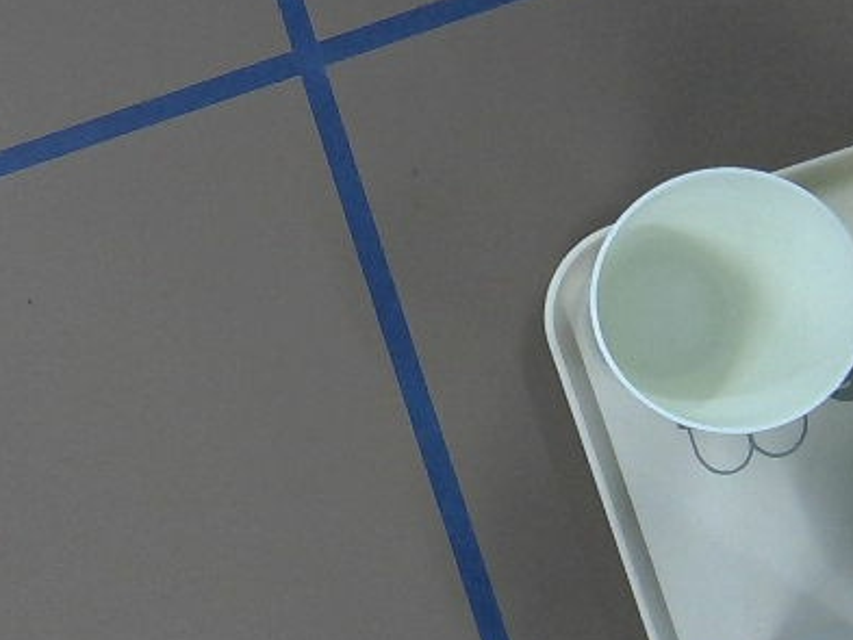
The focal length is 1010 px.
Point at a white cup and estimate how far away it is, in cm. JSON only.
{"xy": [728, 283], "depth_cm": 36.5}
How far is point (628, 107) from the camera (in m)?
0.376
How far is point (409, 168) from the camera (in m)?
0.384
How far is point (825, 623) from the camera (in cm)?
36.0
